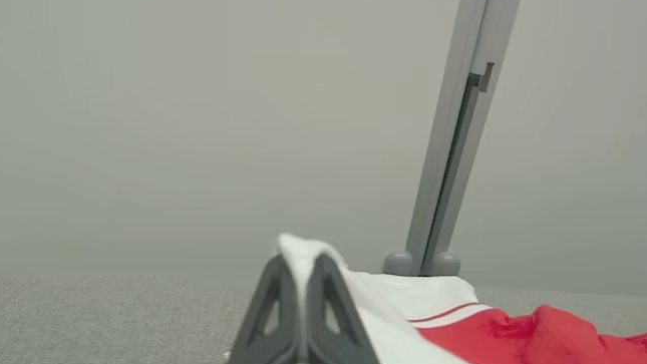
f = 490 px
measured depth of point (321, 55) (mm): 587
depth to point (448, 97) (mm): 620
range offset point (645, 111) behind point (19, 363) (mm): 378
point (66, 357) vs point (200, 23) nearer: point (66, 357)
estimated depth of point (38, 346) (mm): 277
3D dist point (66, 357) to point (200, 23) (mm): 405
point (38, 346) ↔ point (448, 97) distance (mm): 511
distance point (321, 55) to point (645, 111) (mm): 420
